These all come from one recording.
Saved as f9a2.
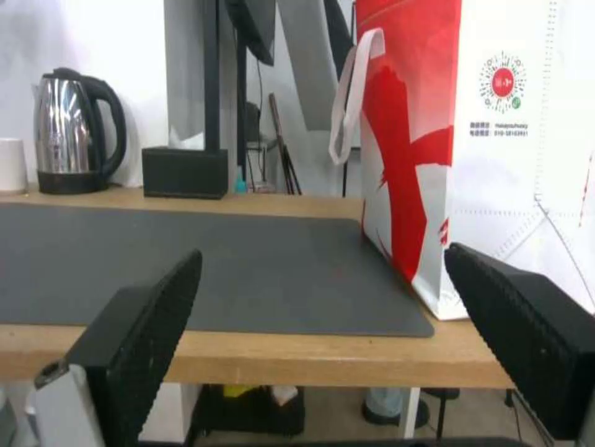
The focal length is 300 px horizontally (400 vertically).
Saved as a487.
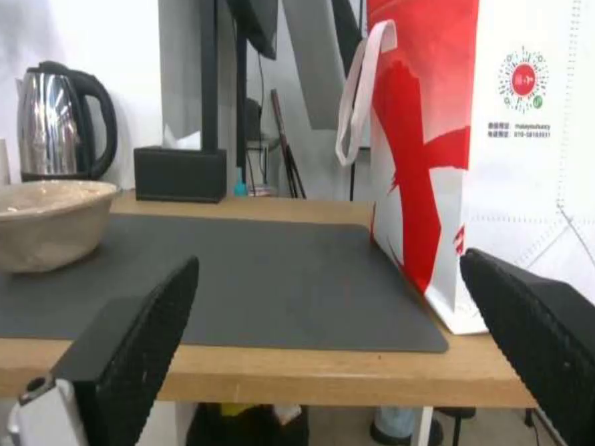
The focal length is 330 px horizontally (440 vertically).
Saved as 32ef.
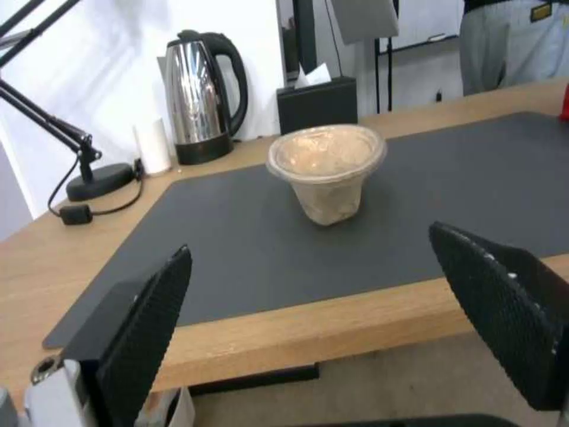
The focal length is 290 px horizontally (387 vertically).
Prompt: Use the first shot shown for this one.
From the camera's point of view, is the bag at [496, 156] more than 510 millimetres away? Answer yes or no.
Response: No

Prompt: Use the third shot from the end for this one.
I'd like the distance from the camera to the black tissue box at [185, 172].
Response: 793 millimetres

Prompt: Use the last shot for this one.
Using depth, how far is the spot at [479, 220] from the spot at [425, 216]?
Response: 53 millimetres

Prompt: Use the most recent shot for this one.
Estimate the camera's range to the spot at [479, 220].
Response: 308 millimetres

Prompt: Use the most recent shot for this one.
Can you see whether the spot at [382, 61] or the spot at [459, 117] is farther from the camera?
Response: The spot at [382, 61]

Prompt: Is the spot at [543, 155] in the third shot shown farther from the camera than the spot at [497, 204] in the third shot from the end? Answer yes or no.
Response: Yes

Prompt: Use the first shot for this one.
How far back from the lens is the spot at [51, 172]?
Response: 749 millimetres

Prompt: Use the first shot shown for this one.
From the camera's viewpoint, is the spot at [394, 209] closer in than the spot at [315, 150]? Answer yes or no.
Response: Yes

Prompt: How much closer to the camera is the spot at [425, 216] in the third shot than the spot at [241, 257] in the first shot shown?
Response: 129 millimetres

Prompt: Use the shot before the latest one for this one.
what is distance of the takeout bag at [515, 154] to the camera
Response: 298 millimetres

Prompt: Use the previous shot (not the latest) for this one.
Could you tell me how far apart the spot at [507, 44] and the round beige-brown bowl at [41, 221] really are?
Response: 490 millimetres

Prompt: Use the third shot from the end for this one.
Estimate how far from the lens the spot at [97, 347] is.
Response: 71 millimetres

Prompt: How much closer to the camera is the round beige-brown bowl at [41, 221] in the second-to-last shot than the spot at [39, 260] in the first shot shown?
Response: 64 millimetres

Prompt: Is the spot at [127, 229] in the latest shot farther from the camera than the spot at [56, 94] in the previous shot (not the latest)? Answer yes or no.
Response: No

